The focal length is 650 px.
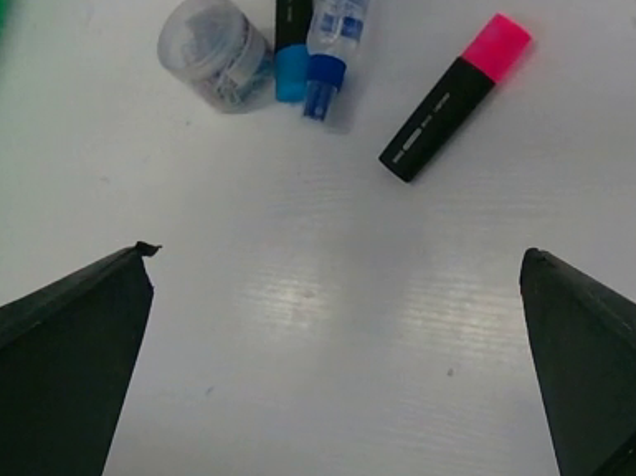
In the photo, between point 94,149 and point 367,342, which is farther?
point 94,149

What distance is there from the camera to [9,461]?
0.10 metres

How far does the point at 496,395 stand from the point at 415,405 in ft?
0.14

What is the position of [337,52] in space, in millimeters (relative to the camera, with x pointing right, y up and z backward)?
(12, 110, -376)

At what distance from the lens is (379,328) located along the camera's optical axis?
1.153 ft

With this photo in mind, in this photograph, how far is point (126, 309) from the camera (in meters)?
0.14

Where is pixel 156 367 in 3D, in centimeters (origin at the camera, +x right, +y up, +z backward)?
(-9.9, -7.9, -41.5)

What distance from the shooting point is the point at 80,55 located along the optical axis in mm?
518

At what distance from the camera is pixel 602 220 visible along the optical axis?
308 mm

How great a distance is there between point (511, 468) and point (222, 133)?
266 mm

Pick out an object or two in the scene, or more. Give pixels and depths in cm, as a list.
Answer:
- pink highlighter (456,96): 34.1 cm

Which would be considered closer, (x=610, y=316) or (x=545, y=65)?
(x=610, y=316)

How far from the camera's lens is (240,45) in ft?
1.27

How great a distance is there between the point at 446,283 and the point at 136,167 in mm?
242

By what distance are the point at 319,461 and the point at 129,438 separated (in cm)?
13.1

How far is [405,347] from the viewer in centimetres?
34.2

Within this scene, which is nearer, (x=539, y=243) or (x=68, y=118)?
(x=539, y=243)

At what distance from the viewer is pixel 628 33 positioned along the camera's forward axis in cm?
31.9
